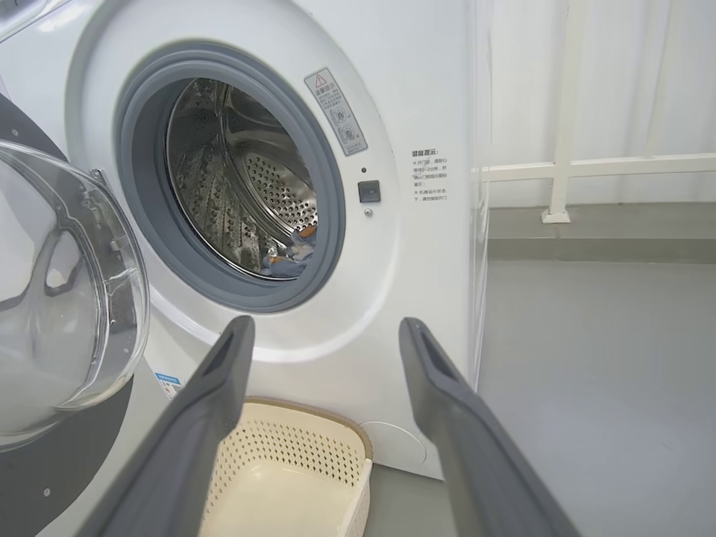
Find the clothes and give the pixel.
Answer: (290, 250)
is there a white railing here
Answer: Yep
Does this frame include the basket?
Answer: Yep
What's the additional depth of the spot at pixel (541, 420) compared with the machine at (405, 112)? In meters, please. Digits only.
Answer: 0.331
How far into the scene is the spot at pixel (555, 242), counting from the camera? In meters, please. Digits only.
Answer: 1.136
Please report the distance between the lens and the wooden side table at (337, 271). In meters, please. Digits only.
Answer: Not in the image
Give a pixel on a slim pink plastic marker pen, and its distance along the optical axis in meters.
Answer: No slim pink plastic marker pen in this image
Which one is more in the foreground, the spot at pixel (192, 321) or the spot at pixel (344, 231)?
Answer: spot at pixel (344, 231)
